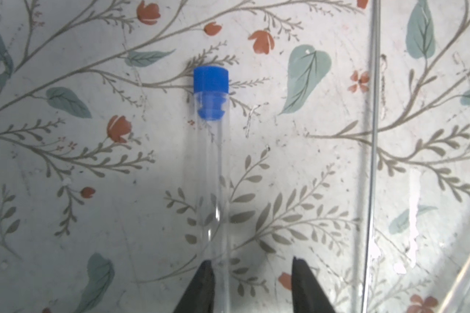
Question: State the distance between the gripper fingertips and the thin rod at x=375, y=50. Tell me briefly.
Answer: 4.3 inches.

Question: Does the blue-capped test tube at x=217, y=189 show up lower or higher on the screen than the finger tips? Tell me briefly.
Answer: The blue-capped test tube at x=217, y=189 is higher in the image.

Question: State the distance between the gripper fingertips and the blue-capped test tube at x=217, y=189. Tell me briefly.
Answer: 1.5 inches.

